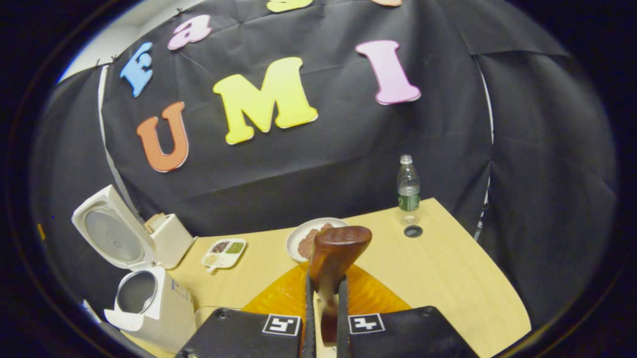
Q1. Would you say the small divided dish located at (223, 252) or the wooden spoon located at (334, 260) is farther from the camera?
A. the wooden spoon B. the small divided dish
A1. B.

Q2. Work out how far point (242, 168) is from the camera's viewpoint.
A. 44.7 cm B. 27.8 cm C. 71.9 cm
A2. C.

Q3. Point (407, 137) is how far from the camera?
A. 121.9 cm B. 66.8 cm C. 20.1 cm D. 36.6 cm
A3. B.

